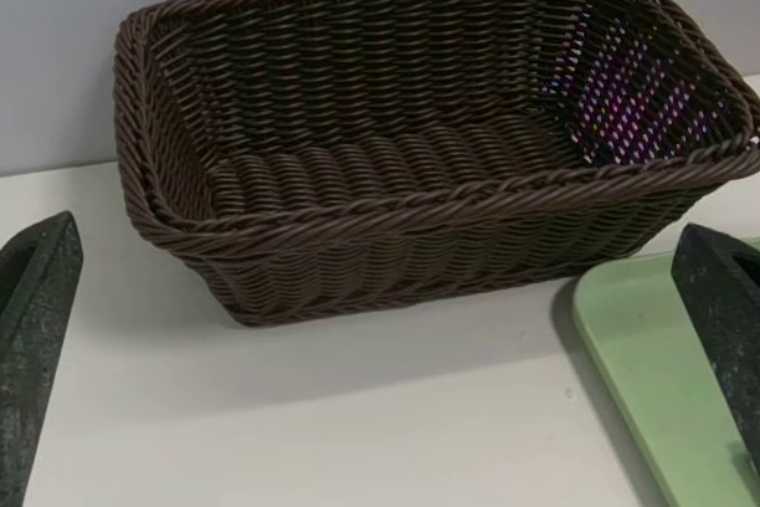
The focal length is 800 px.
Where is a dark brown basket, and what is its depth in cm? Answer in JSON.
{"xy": [440, 126], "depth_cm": 51.5}
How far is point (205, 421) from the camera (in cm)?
38.1
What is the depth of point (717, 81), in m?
0.39
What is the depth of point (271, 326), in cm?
41.9
